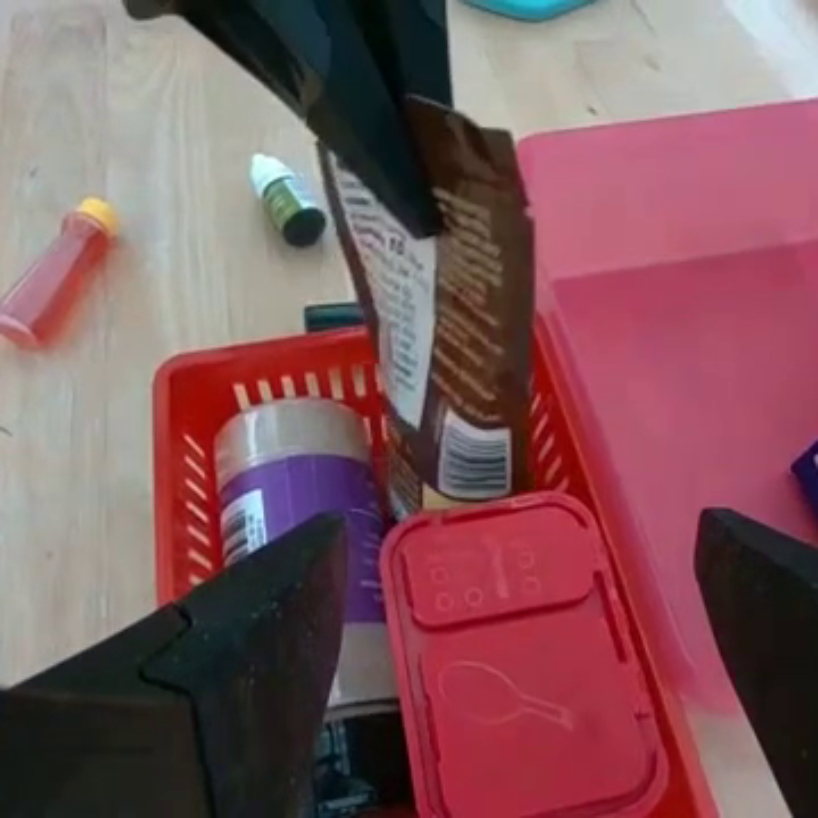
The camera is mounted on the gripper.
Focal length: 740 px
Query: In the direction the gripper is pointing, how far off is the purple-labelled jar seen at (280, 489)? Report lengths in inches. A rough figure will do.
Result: 3 inches
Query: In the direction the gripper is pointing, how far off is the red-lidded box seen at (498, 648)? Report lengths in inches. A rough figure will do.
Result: 1 inch
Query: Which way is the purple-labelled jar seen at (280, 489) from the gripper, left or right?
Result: left
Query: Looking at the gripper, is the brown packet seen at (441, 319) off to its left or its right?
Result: left
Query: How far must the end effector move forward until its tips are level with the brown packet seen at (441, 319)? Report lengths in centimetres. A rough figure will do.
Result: 6 centimetres
